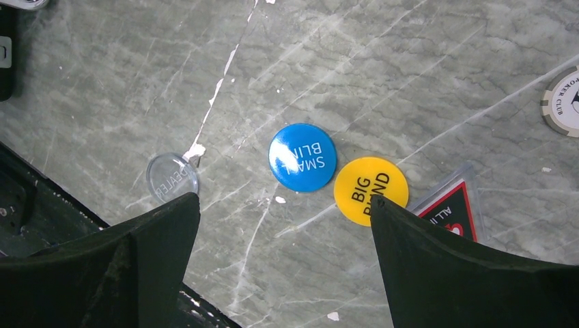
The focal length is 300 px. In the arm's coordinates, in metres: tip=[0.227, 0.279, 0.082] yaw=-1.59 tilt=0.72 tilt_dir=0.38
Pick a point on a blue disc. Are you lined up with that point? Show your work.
Blue disc: at (302, 148)
Where the gripper would land if lowered straight down: (317, 169)
Error right in the image ≈ -0.010 m
Error up in the image ≈ 0.015 m
Image right, in the arm's axes = (cos(yaw), sin(yaw)) = (cos(-1.59), sin(-1.59)) = (-0.019, -1.000)
Image up, in the arm's axes = (-sin(yaw), cos(yaw)) = (1.000, -0.019)
Move = error right × image right + error up × image up = -0.010 × (-0.019, -1.000) + 0.015 × (1.000, -0.019) = (0.015, 0.010) m
New position = tip + move = (0.227, 0.279) + (0.015, 0.010) = (0.242, 0.289) m
Distance to move = √(0.015² + 0.010²) = 0.018 m
Lined up (within 0.02 m)? 0.018 < 0.02, so yes
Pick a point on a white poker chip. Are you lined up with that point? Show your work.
White poker chip: at (560, 102)
Where the gripper would land if lowered straight down: (317, 169)
Error right in the image ≈ 0.137 m
Error up in the image ≈ 0.047 m
Image right, in the arm's axes = (cos(yaw), sin(yaw)) = (cos(-1.59), sin(-1.59)) = (-0.019, -1.000)
Image up, in the arm's axes = (-sin(yaw), cos(yaw)) = (1.000, -0.019)
Move = error right × image right + error up × image up = 0.137 × (-0.019, -1.000) + 0.047 × (1.000, -0.019) = (0.044, -0.138) m
New position = tip + move = (0.227, 0.279) + (0.044, -0.138) = (0.271, 0.141) m
Distance to move = √(0.044² + (-0.138)²) = 0.145 m
Lined up (within 0.02 m)? 0.145 ≥ 0.02, so no
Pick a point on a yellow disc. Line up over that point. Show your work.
Yellow disc: at (371, 177)
Where the gripper would land if lowered straight down: (317, 169)
Error right in the image ≈ 0.037 m
Error up in the image ≈ -0.003 m
Image right, in the arm's axes = (cos(yaw), sin(yaw)) = (cos(-1.59), sin(-1.59)) = (-0.019, -1.000)
Image up, in the arm's axes = (-sin(yaw), cos(yaw)) = (1.000, -0.019)
Move = error right × image right + error up × image up = 0.037 × (-0.019, -1.000) + (-0.003) × (1.000, -0.019) = (-0.004, -0.037) m
New position = tip + move = (0.227, 0.279) + (-0.004, -0.037) = (0.223, 0.242) m
Distance to move = √((-0.004)² + (-0.037)²) = 0.037 m
Lined up before the move (within 0.02 m)? 0.037 ≥ 0.02, so no
